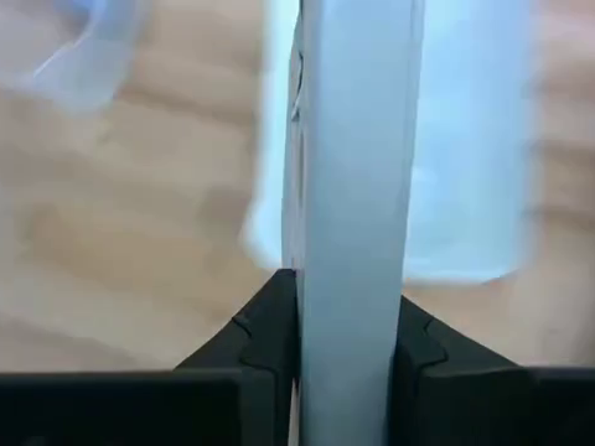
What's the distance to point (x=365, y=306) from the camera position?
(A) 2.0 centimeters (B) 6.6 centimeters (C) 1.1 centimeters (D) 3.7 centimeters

B

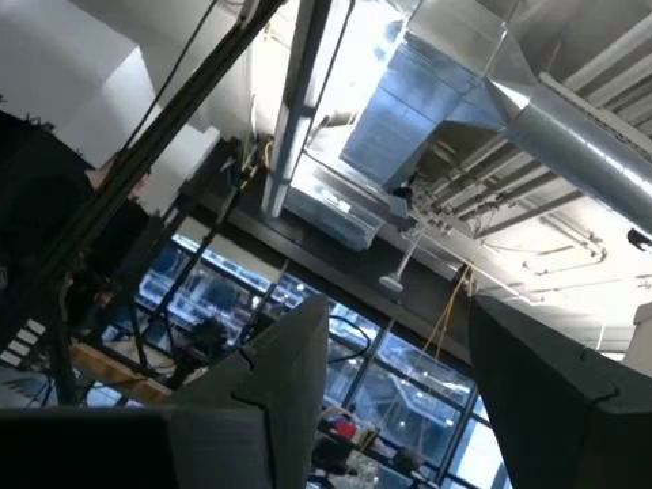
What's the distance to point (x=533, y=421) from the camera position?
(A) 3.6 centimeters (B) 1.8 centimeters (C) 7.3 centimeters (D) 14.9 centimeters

C

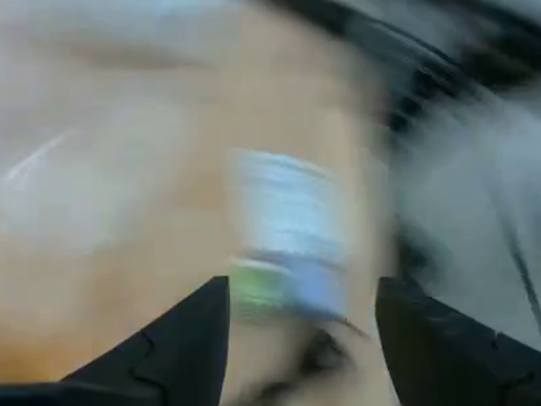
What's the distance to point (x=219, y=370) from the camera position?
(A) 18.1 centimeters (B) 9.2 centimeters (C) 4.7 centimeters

B

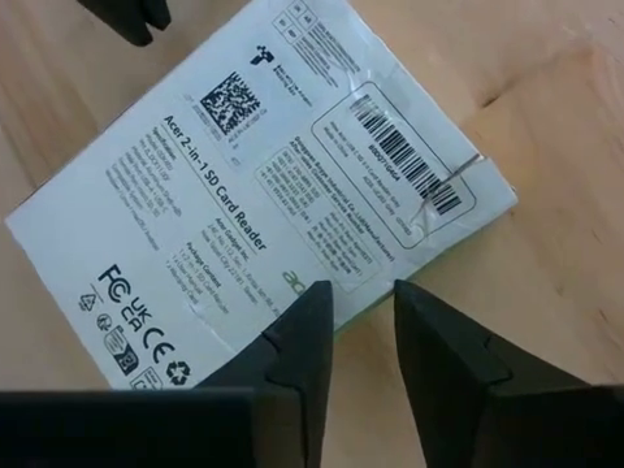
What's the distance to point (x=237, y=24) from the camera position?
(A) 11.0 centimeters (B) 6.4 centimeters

A

